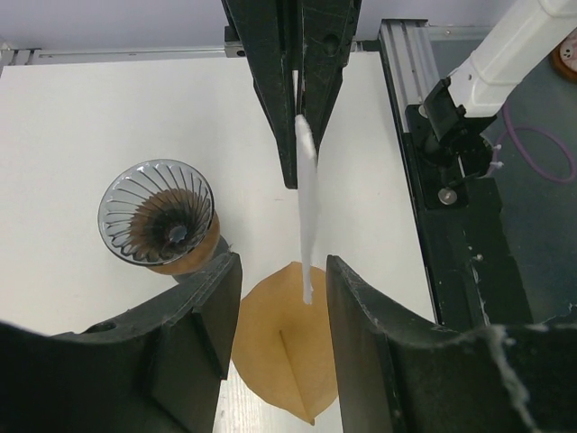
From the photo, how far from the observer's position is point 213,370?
3.96 inches

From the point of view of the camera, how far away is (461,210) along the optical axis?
0.557 m

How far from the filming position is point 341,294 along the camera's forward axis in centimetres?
10.1

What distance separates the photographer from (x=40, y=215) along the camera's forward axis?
0.539m

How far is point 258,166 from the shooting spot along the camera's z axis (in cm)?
57.9

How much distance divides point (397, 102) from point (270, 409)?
0.540 metres

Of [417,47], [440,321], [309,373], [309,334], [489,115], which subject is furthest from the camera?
[417,47]

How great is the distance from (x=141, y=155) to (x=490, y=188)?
0.576 metres

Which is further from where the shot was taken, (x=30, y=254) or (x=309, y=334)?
(x=30, y=254)

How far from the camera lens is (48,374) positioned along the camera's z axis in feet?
0.127

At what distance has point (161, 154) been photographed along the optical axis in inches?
22.90

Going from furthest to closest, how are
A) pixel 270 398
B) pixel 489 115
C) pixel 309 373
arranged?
1. pixel 489 115
2. pixel 309 373
3. pixel 270 398

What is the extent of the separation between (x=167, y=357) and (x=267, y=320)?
0.261 meters

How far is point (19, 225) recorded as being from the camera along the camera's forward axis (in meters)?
0.532

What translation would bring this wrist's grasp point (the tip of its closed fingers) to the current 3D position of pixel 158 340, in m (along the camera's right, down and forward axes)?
(-0.019, 0.005, -0.087)

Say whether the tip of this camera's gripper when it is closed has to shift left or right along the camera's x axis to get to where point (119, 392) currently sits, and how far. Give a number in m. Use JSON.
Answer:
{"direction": "left", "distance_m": 0.022}

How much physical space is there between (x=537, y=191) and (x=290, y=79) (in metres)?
0.574

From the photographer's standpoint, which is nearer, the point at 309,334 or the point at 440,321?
the point at 309,334

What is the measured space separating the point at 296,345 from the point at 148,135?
0.446 m

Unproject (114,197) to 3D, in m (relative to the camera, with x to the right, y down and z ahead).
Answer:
(-0.176, -0.022, 0.346)

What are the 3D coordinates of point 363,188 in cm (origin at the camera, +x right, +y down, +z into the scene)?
(11.5, -5.1, 57.1)

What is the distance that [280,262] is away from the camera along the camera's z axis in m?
0.524

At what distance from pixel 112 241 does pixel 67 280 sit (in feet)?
0.814

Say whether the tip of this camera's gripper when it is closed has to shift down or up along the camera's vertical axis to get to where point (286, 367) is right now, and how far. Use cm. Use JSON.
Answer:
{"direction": "down", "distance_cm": 11.1}

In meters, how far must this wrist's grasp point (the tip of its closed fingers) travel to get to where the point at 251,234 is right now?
0.392

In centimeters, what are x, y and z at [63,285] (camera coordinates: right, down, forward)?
(-32.9, 9.4, 50.3)

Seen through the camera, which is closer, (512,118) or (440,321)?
(440,321)
